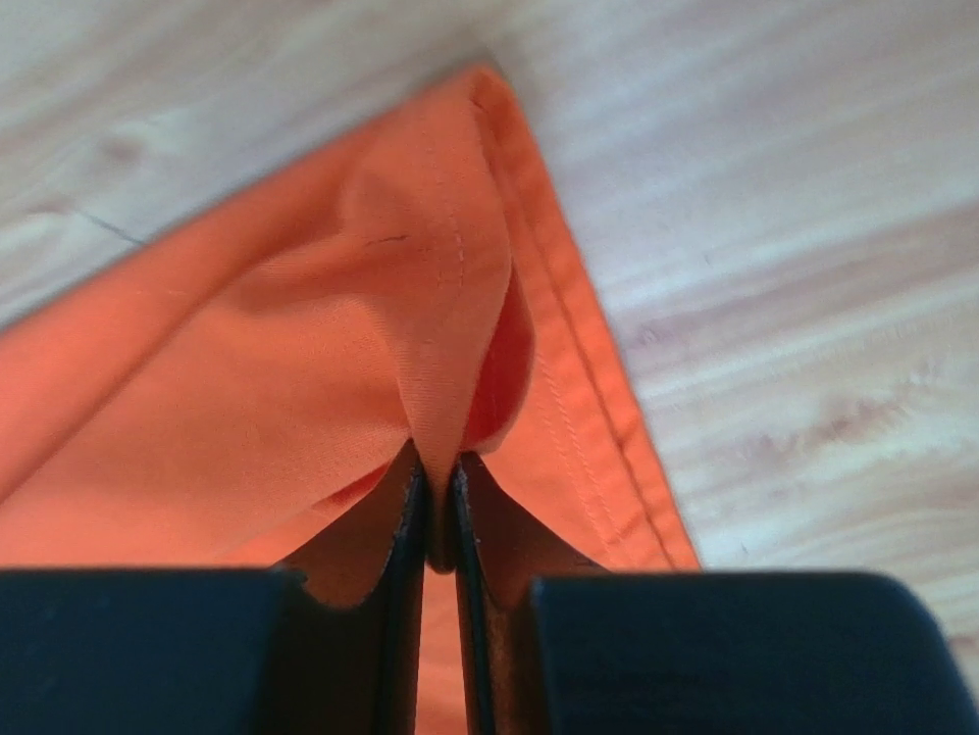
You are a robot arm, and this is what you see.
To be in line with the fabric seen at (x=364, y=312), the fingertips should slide 2 cm left.
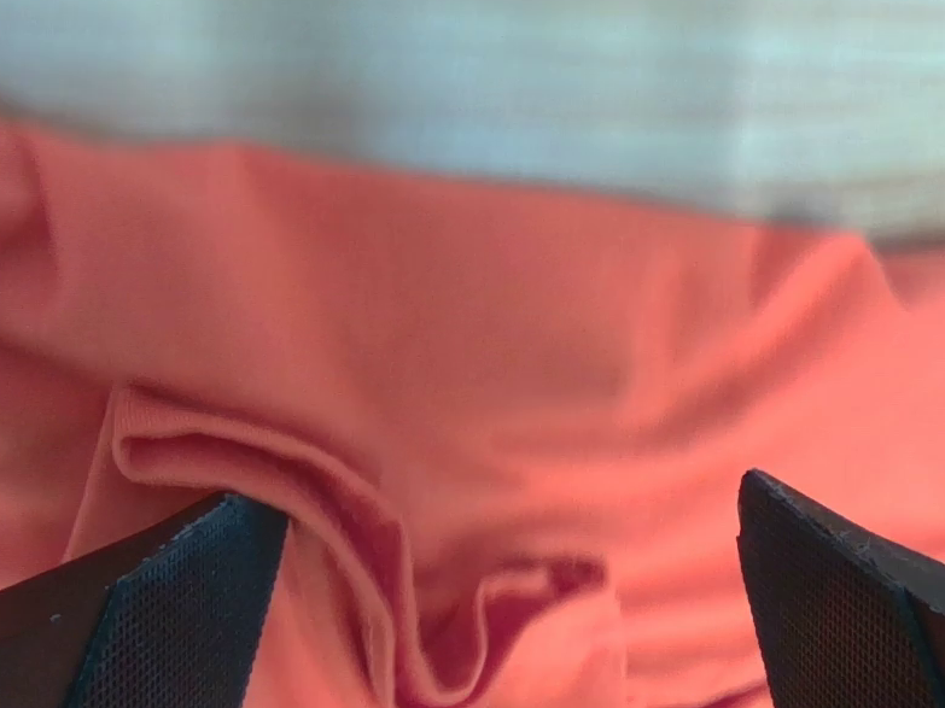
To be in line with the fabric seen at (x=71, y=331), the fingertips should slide 7 cm left.
